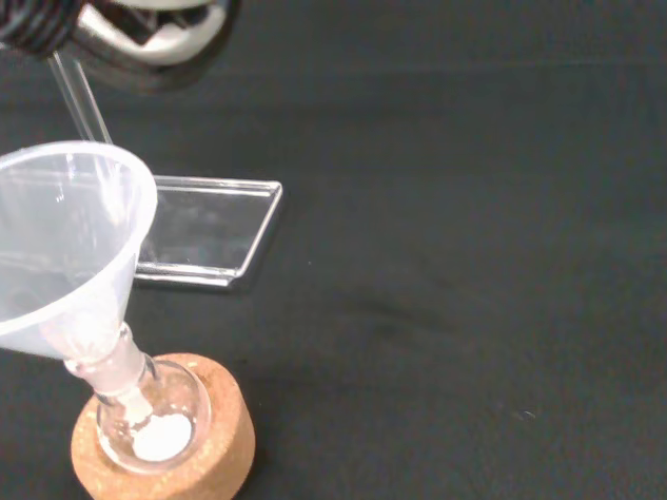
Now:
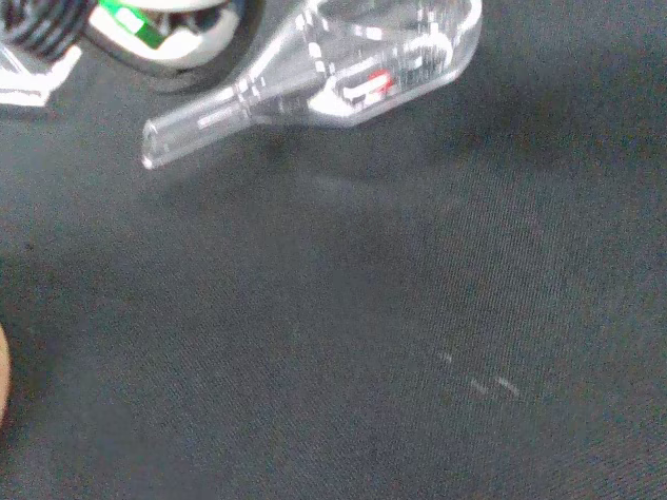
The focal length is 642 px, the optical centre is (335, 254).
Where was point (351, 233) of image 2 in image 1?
[439, 351]
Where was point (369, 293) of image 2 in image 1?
[456, 379]
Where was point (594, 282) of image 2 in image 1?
[565, 371]
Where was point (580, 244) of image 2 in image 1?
[555, 354]
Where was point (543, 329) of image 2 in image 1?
[546, 392]
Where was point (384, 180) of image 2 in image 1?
[451, 326]
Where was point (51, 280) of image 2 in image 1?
[263, 379]
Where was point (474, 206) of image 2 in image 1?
[501, 338]
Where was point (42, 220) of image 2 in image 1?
[246, 348]
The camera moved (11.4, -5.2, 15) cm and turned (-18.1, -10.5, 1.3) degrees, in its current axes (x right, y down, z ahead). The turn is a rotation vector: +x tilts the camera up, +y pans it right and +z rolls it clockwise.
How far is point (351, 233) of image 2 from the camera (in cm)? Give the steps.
Match in image 1: (439, 351)
Lens distortion: small
With the camera's turn undone = (439, 351) rotated by (18.1, 10.5, -1.3) degrees = (566, 142)
Shift in x = 566 - 351 = 215 px
Pixels from centre = 566 - 335 = 231 px
Depth = (focal length * move right - pixels from centre * move ahead) / shift = (642 * 11.4 - 231 * 15) / 215 = (7318.8 - 3465) / 215 = 3853.8 / 215 = 17.9 cm
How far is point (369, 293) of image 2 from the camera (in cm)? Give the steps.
Match in image 1: (456, 379)
Lens distortion: small
With the camera's turn undone = (456, 379) rotated by (18.1, 10.5, -1.3) degrees = (583, 171)
Shift in x = 583 - 369 = 214 px
Pixels from centre = 583 - 335 = 248 px
Depth = (focal length * move right - pixels from centre * move ahead) / shift = (642 * 11.4 - 248 * 15) / 214 = (7318.8 - 3720) / 214 = 3598.8 / 214 = 16.8 cm
